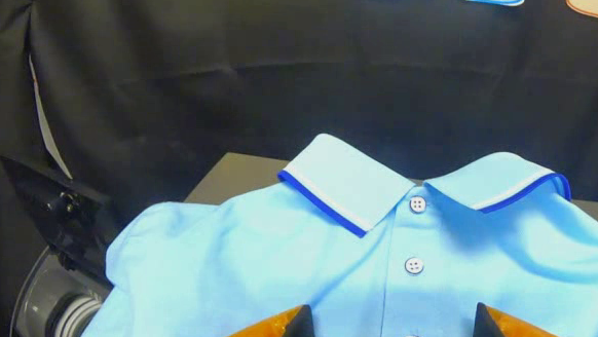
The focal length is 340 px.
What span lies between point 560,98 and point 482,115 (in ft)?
0.638

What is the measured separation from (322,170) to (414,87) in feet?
1.710

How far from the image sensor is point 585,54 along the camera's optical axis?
494 millimetres

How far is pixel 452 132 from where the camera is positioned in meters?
0.689

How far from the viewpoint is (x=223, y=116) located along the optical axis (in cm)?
79.0

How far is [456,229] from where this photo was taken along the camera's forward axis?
0.183 meters

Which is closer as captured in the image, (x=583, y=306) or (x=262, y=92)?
(x=583, y=306)

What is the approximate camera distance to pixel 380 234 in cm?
19.5

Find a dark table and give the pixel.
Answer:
(229, 175)

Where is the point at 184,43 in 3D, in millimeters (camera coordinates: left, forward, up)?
(287, 707, 324)

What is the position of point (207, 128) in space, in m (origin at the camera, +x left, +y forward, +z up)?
(0.231, 0.807, 0.110)

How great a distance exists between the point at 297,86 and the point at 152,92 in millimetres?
367

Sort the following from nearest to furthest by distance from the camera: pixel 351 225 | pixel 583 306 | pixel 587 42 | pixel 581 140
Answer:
1. pixel 583 306
2. pixel 351 225
3. pixel 587 42
4. pixel 581 140

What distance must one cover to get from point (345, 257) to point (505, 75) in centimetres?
62.8

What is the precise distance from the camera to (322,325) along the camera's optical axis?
0.151 m

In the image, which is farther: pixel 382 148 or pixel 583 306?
pixel 382 148

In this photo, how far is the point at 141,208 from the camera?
915 mm

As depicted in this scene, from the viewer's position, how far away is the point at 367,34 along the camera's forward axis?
0.634 meters
